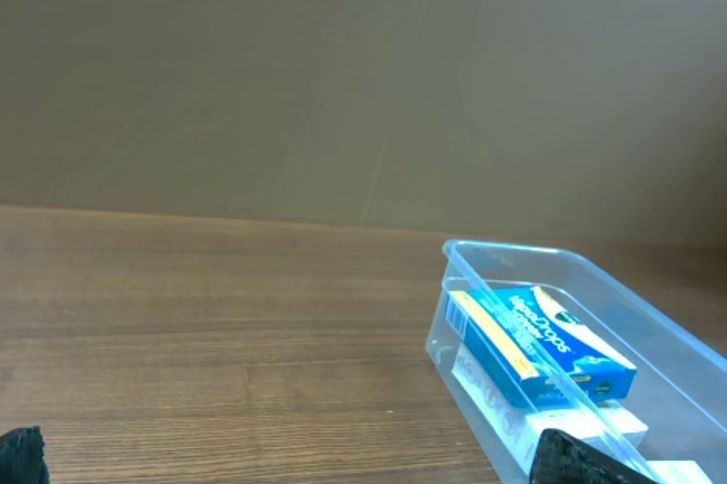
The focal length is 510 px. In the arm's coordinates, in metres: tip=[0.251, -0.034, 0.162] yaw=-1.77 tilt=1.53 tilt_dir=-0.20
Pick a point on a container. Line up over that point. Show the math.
Container: pixel (715, 416)
Going straight down, the gripper lands: below the picture
Error right in the picture ≈ 0.278 m
Error up in the picture ≈ 0.166 m
Picture right, in the arm's axes = (cos(yaw), sin(yaw)) = (cos(-1.77), sin(-1.77)) = (-0.198, -0.980)
Picture up, in the arm's axes = (-sin(yaw), cos(yaw)) = (0.980, -0.198)
Move = error right · picture right + error up · picture up = 0.278 · (-0.198, -0.980) + 0.166 · (0.980, -0.198) = (0.108, -0.305) m
Goal = tip + move = (0.251, -0.034) + (0.108, -0.305) = (0.359, -0.339) m
Distance to move = √(0.108² + (-0.305)²) = 0.324 m
Already lined up (within 0.02 m)? 0.324 ≥ 0.02, so no
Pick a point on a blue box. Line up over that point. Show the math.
Blue box: pixel (590, 360)
Going straight down, the gripper lands: below the picture
Error right in the picture ≈ 0.206 m
Error up in the picture ≈ 0.195 m
Picture right, in the arm's axes = (cos(yaw), sin(yaw)) = (cos(-1.77), sin(-1.77)) = (-0.198, -0.980)
Picture up, in the arm's axes = (-sin(yaw), cos(yaw)) = (0.980, -0.198)
Move = error right · picture right + error up · picture up = 0.206 · (-0.198, -0.980) + 0.195 · (0.980, -0.198) = (0.150, -0.240) m
Goal = tip + move = (0.251, -0.034) + (0.150, -0.240) = (0.401, -0.274) m
Distance to move = √(0.150² + (-0.240)²) = 0.283 m
Already lined up (within 0.02 m)? 0.283 ≥ 0.02, so no
